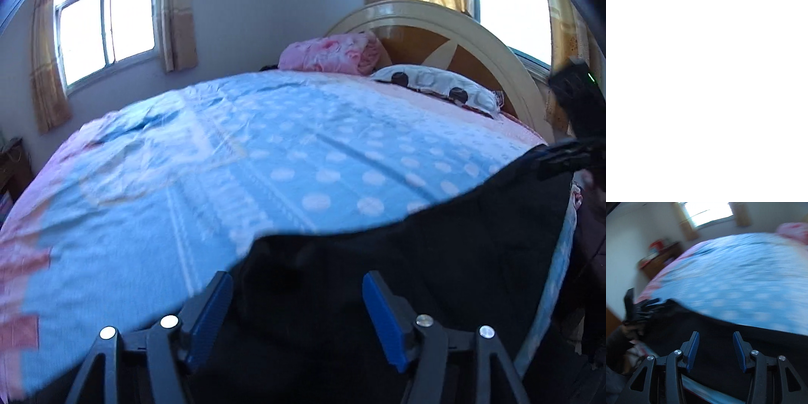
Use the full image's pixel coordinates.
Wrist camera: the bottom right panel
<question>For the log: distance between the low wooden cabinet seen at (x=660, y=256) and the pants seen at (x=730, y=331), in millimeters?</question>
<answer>2243</answer>
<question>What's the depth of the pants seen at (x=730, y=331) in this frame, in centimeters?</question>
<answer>22.1</answer>
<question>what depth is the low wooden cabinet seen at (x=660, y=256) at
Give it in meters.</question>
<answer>1.798</answer>
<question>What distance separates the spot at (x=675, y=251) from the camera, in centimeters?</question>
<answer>216.0</answer>
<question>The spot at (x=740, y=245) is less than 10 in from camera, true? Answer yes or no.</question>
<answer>No</answer>
